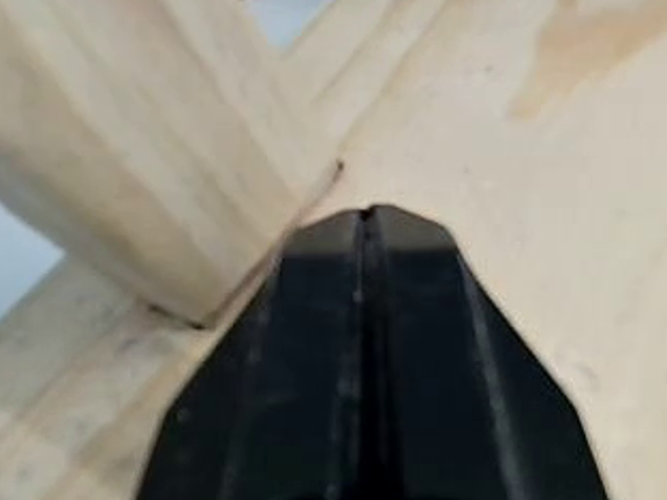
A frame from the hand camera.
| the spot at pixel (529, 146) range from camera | 112 millimeters |
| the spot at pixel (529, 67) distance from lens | 125 millimeters |
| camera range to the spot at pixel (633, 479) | 78 millimeters |
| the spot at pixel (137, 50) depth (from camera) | 75 millimeters |
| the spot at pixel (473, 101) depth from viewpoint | 121 millimeters |
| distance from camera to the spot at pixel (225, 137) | 88 millimeters |
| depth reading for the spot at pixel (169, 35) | 78 millimeters |
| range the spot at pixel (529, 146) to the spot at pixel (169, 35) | 65 millimeters |
